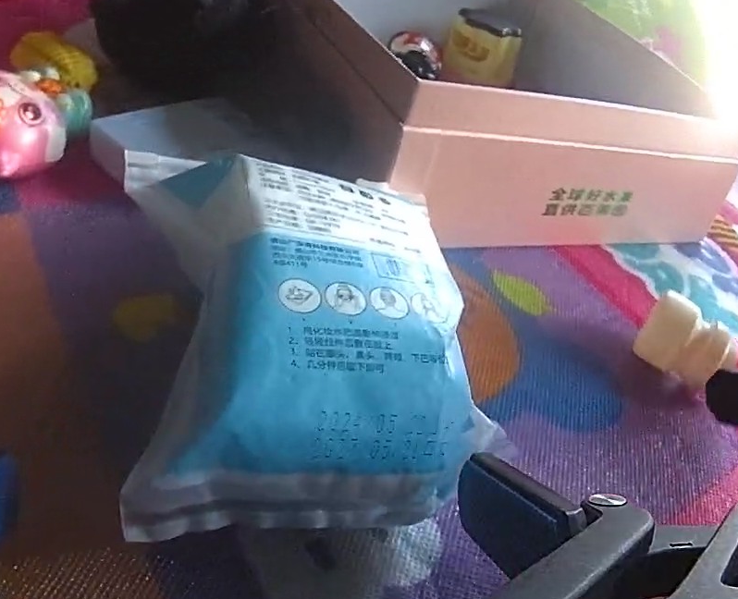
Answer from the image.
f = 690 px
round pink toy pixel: (7, 119)
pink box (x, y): (558, 161)
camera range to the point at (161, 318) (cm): 19.9
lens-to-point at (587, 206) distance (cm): 27.8
